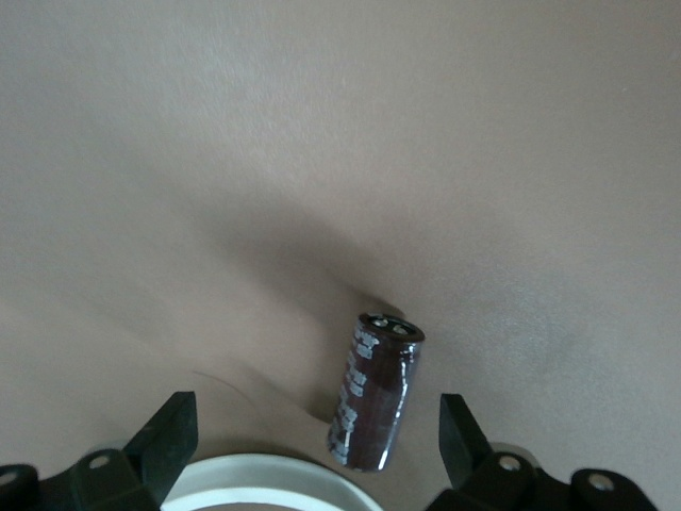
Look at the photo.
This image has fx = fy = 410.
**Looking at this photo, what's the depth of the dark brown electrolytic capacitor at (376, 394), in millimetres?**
167 mm.

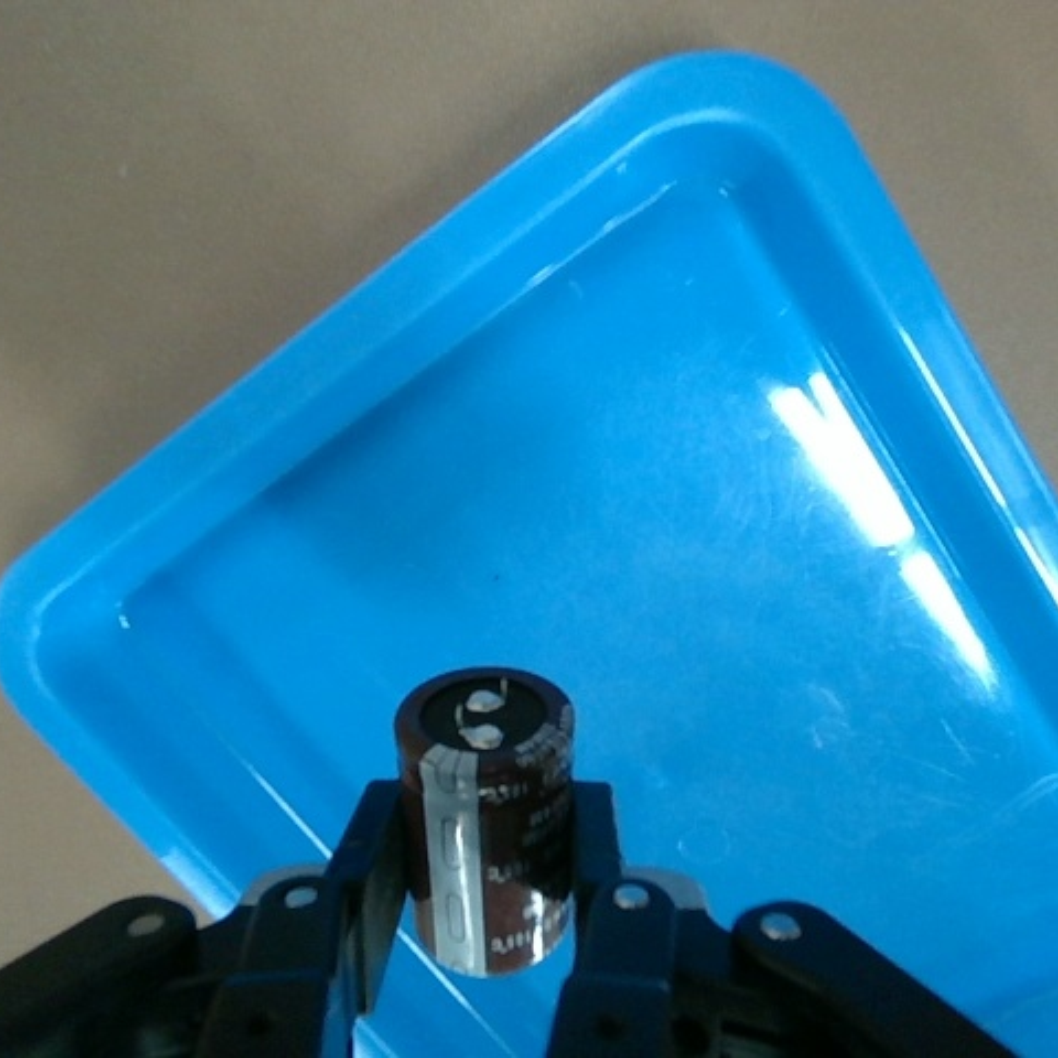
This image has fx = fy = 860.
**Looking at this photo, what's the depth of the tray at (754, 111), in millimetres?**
178 mm.

